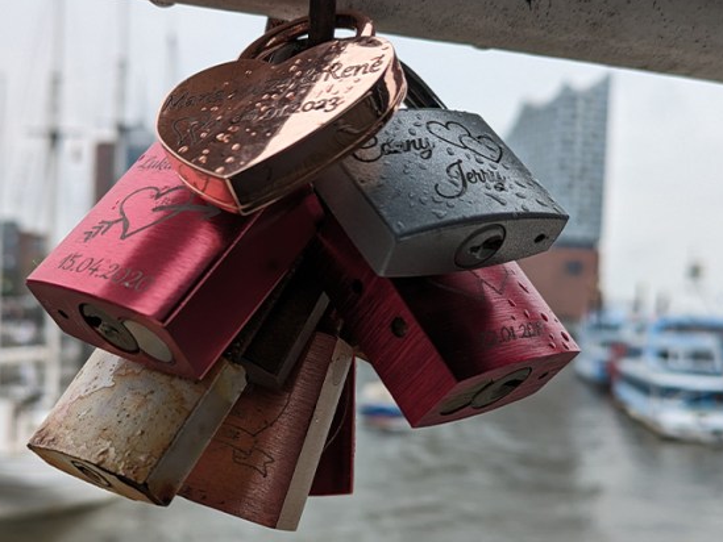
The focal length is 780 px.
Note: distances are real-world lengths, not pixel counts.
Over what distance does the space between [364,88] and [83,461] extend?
0.23 meters

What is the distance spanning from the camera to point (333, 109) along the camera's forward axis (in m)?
0.35

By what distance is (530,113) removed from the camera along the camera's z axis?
4.17 meters

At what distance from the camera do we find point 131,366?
415mm

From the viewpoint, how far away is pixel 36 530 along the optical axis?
33.0 feet

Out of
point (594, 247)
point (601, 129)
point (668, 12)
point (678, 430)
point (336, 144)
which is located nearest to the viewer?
point (336, 144)

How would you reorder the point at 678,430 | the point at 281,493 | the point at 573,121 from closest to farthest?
the point at 281,493, the point at 573,121, the point at 678,430

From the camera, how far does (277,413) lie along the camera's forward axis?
1.50ft

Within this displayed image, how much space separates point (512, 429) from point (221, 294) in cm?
1970

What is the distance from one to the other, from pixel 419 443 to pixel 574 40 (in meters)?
16.8

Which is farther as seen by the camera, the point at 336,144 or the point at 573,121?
the point at 573,121

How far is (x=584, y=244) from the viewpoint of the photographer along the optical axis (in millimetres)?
21333

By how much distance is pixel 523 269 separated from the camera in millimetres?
484

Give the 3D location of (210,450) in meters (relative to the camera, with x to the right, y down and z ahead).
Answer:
(-0.09, 0.11, 0.46)

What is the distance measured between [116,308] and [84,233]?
0.24ft

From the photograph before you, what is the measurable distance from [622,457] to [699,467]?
152 centimetres

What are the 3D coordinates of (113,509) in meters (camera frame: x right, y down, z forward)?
(-3.72, 3.58, 11.31)

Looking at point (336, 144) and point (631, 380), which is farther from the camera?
point (631, 380)

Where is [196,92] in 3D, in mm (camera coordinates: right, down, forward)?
(-87, -93, 416)

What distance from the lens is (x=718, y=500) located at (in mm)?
13378

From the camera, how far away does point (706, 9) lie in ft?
1.76

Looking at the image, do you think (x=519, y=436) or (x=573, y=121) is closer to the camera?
(x=573, y=121)

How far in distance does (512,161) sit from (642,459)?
17405 millimetres
